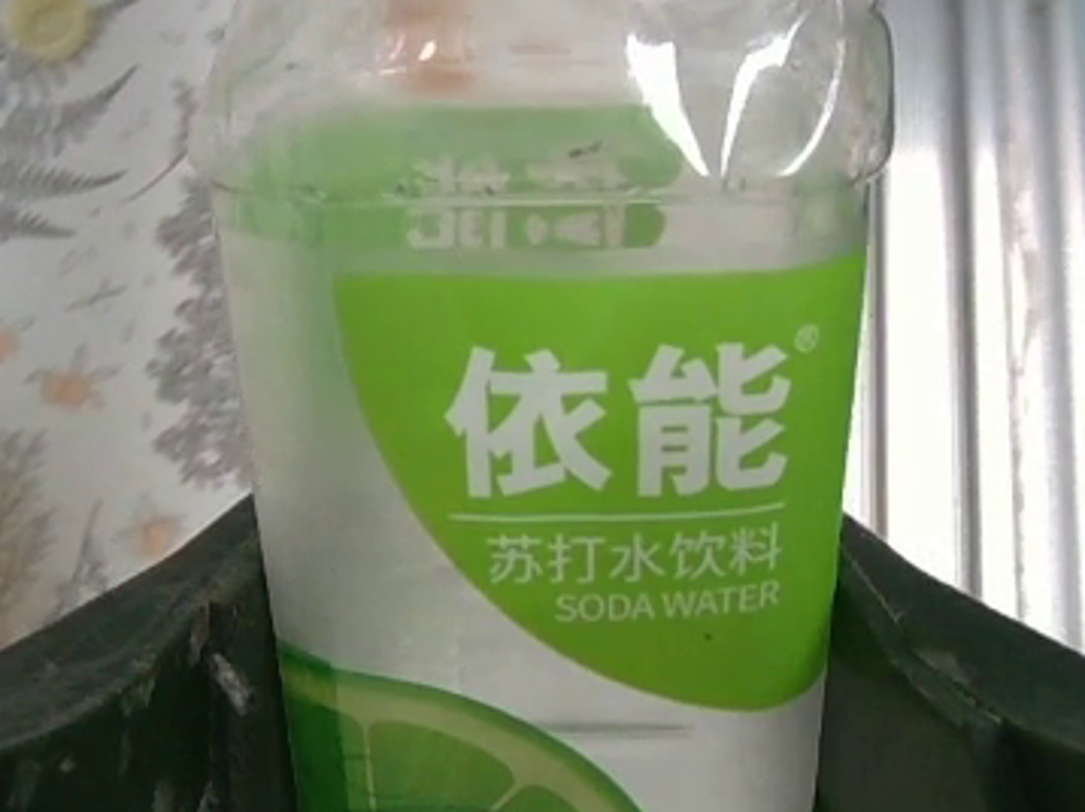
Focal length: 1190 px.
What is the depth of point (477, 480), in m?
0.091
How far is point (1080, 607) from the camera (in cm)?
37.3
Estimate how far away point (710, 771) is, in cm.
10.2
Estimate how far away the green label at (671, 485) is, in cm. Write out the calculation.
Physical size ≈ 3.5 cm
Opposite edges: (406, 497), (842, 478)
Apparent size = √((842 - 406)² + (497 - 478)²) = 436 px
Depth = focal length · physical size / apparent size = 1190 · 3.5 / 436 = 9.6 cm
